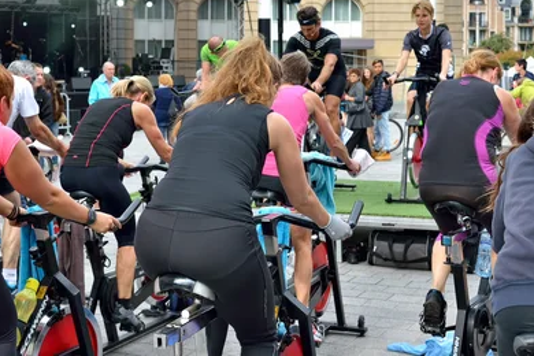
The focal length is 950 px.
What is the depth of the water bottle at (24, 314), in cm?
494.9
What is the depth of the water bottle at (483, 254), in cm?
554.7
